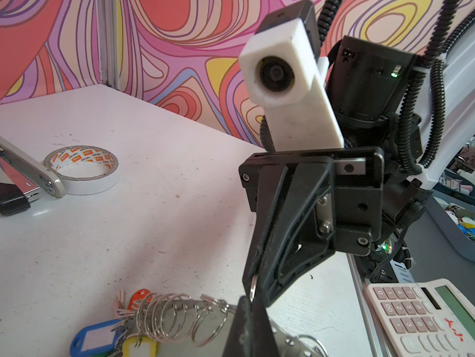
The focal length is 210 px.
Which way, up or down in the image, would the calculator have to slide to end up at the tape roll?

Up.

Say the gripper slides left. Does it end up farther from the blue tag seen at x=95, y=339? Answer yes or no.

No.

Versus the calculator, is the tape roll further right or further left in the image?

Left.

